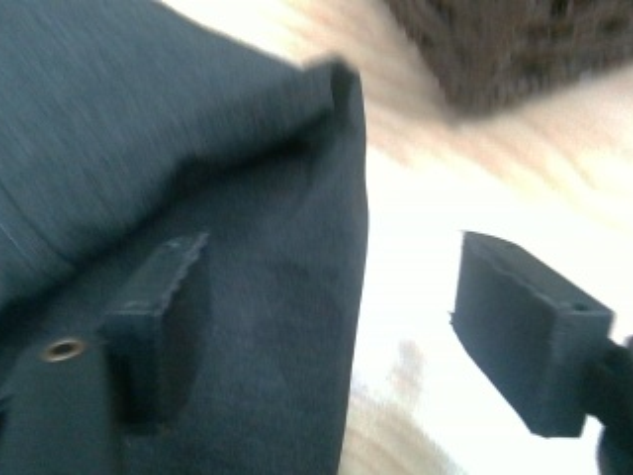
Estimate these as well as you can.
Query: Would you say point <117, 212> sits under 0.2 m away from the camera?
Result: yes
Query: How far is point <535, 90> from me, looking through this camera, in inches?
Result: 6.0 in
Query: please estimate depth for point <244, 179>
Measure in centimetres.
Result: 13.7 cm
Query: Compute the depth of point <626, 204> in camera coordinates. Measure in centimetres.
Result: 14.5 cm
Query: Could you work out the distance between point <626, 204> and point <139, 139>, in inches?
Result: 6.1 in
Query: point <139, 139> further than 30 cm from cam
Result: no
